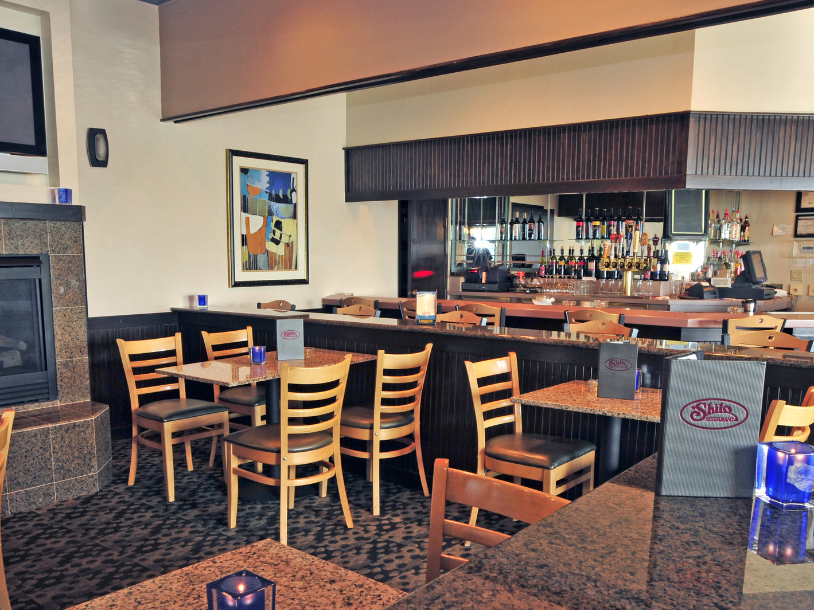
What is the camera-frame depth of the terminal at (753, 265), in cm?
755.0
